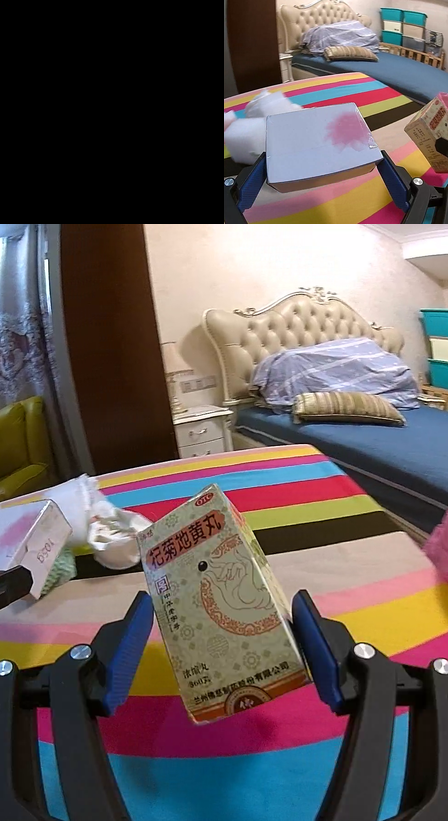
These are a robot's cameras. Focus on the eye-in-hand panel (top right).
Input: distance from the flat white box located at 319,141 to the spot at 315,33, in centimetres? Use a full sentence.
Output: The 3D distance between the flat white box located at 319,141 and the spot at 315,33 comes to 171.5 centimetres.
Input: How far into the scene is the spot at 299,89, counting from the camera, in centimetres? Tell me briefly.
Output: The depth of the spot at 299,89 is 42.4 centimetres.
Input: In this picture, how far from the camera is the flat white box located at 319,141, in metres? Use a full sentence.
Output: The z-distance from the camera to the flat white box located at 319,141 is 0.106 metres.
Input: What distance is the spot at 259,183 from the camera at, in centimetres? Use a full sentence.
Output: Along the camera's viewing axis, the spot at 259,183 is 7.8 centimetres out.
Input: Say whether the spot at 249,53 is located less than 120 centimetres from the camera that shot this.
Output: yes
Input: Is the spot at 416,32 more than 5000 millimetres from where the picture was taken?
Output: no
